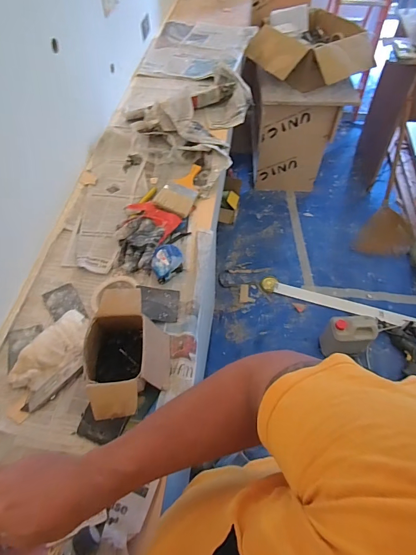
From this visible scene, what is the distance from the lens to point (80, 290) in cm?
80.3

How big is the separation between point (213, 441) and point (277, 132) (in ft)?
5.707

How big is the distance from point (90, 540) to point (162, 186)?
0.774 meters

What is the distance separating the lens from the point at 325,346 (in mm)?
1611

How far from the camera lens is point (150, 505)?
585 mm

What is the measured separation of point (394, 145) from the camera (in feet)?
6.151

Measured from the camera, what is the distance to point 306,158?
1.949 meters

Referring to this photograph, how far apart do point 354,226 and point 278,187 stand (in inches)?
19.21

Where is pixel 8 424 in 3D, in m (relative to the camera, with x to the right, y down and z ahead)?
(-0.362, 0.265, 0.649)

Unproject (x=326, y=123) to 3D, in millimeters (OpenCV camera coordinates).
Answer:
(598, -781, 1742)

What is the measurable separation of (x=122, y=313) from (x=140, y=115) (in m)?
0.750

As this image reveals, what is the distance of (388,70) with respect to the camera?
1951mm

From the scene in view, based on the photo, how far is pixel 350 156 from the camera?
7.397 feet

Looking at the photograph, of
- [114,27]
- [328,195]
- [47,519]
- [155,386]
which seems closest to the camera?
[47,519]

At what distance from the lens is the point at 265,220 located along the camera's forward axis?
195.6cm

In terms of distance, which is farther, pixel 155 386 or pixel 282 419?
pixel 155 386

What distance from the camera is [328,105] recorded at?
166.4 cm

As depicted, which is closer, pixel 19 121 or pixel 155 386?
pixel 155 386

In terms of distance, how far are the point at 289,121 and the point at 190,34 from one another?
0.622m

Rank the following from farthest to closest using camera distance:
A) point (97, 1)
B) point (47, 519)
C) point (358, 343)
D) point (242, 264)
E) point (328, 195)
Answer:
point (328, 195), point (242, 264), point (358, 343), point (97, 1), point (47, 519)

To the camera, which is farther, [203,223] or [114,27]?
[114,27]

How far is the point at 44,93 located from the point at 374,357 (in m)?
1.616

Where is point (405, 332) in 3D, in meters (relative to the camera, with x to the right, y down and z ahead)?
(0.866, 0.238, 1.579)
